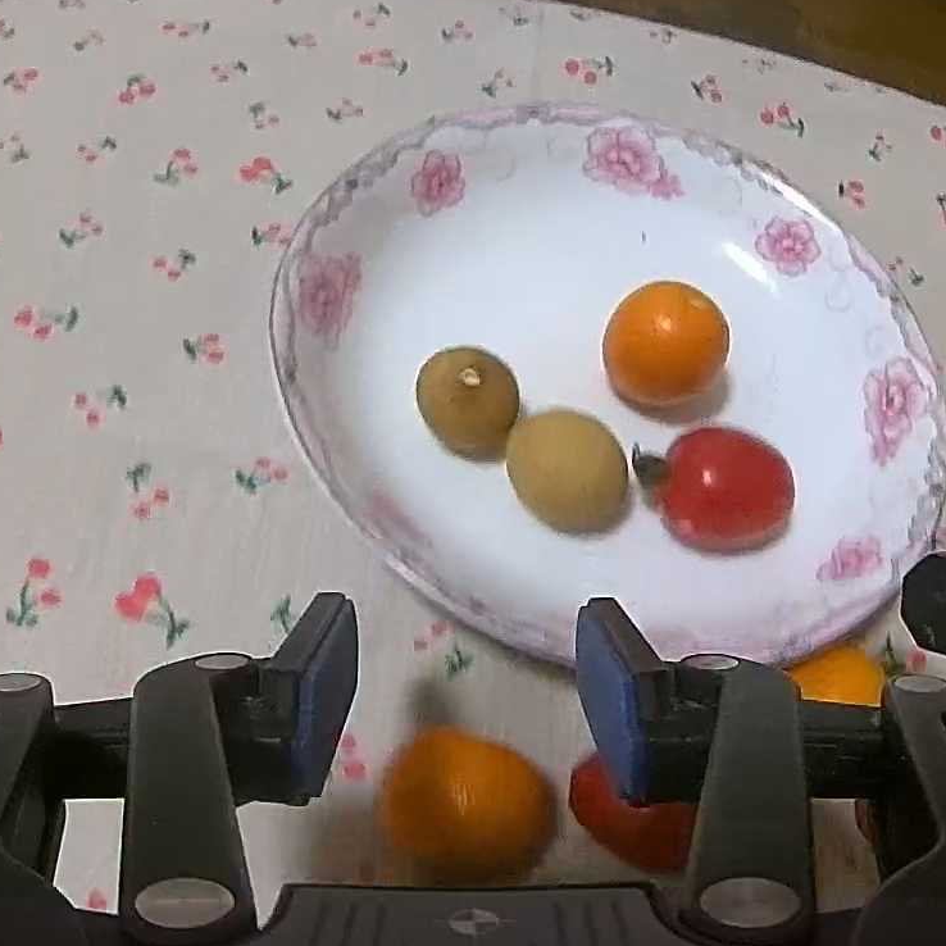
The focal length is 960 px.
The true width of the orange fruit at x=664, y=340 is 3.4 centimetres.
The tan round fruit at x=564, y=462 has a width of 2.9 centimetres.
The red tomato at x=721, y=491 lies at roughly 22.4 centimetres from the camera.
